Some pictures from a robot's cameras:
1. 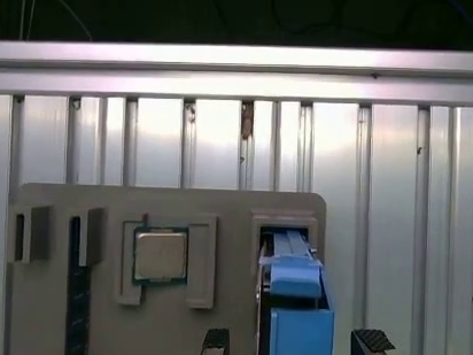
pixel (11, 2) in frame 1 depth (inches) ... 46.9
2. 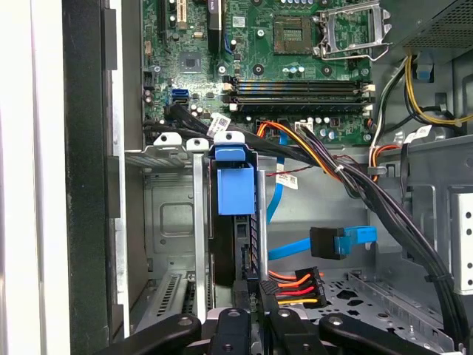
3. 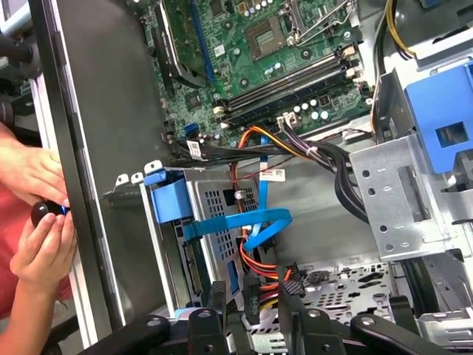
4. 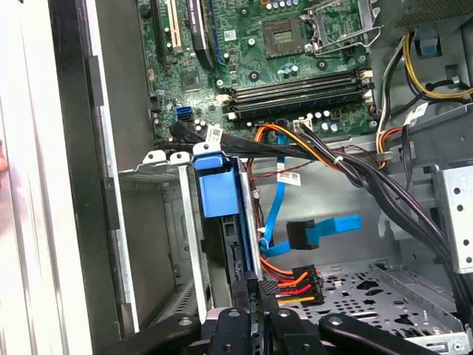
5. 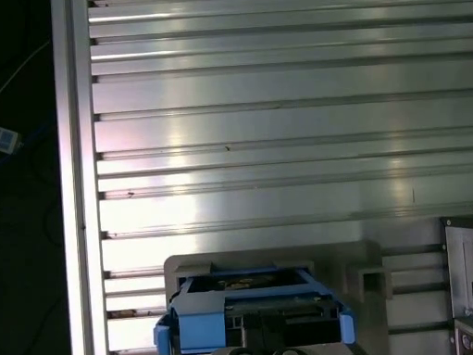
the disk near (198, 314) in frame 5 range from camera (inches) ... 8.2
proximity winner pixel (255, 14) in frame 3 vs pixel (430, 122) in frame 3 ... pixel (430, 122) in frame 3
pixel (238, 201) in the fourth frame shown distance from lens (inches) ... 7.4
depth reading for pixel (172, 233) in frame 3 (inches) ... 8.9
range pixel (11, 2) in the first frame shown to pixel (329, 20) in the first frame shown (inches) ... 32.2
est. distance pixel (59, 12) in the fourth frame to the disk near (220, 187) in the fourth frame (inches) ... 5.7
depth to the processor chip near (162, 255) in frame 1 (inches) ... 11.6
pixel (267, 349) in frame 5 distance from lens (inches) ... 5.1
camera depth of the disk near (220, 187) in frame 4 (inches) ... 7.3
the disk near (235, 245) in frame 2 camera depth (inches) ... 6.8
